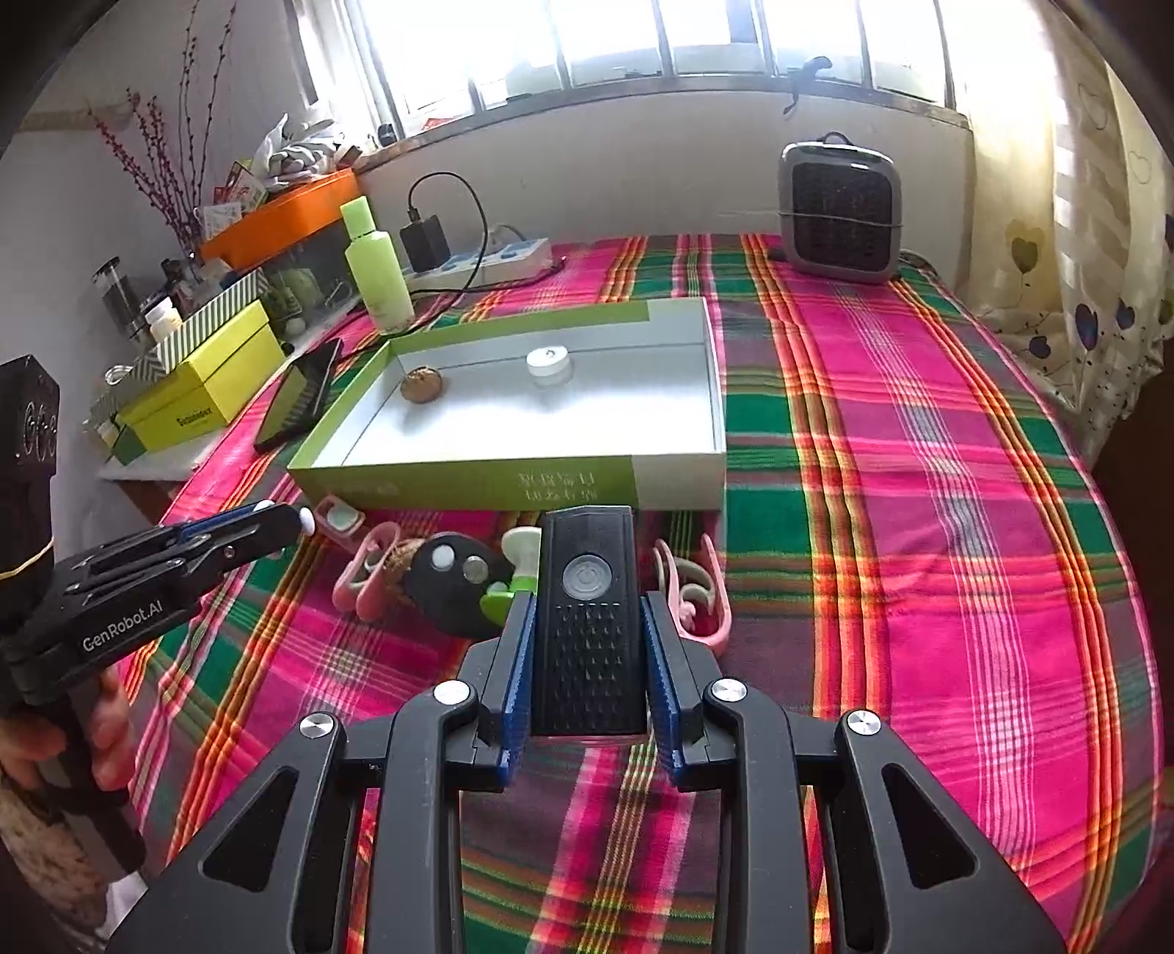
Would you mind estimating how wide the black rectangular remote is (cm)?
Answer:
2.6 cm.
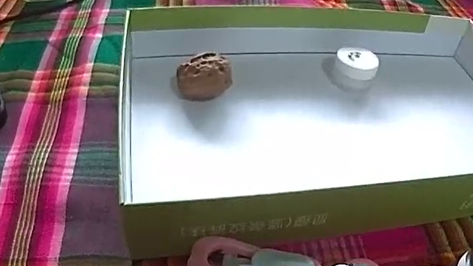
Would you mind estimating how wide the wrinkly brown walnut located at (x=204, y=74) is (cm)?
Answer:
2.9 cm.
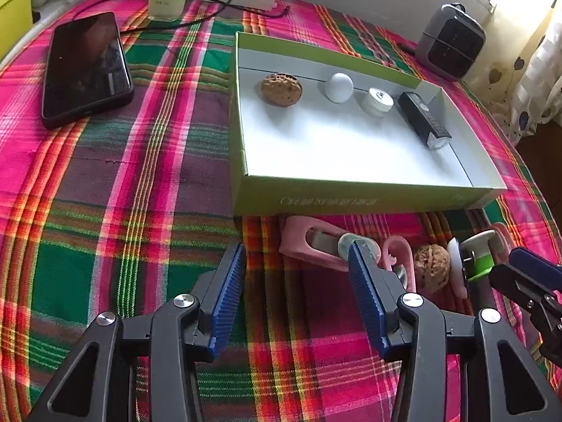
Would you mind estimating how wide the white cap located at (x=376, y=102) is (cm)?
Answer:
2.6 cm.
